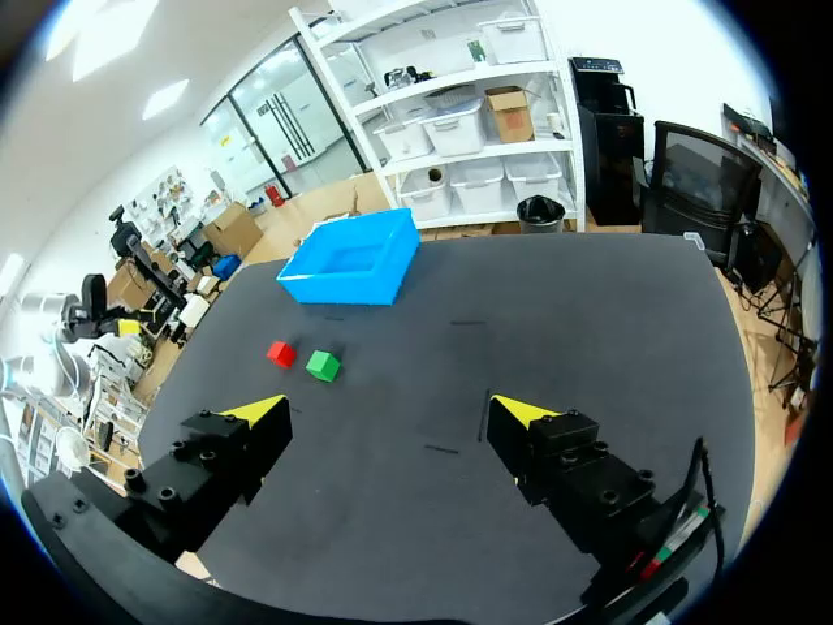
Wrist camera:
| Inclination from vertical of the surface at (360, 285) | 2 deg |
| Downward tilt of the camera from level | 45 deg |
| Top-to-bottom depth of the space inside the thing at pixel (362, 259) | 69 millimeters |
